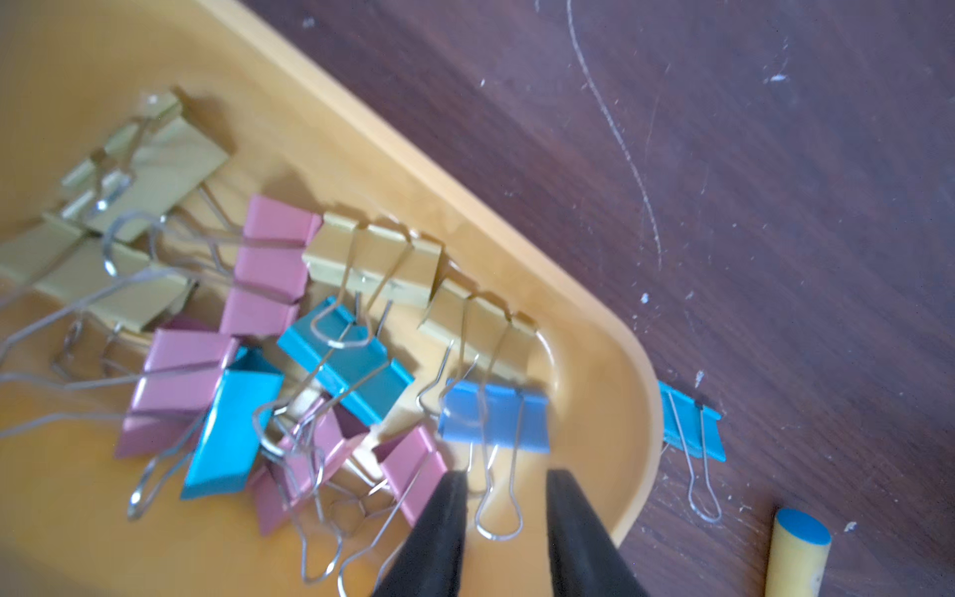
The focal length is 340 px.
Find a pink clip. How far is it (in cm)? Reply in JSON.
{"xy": [270, 268], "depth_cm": 13.9}
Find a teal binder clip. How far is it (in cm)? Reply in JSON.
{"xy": [250, 384], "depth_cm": 13.6}
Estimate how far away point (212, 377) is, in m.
0.140
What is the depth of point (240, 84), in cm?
12.9
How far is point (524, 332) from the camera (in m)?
0.174
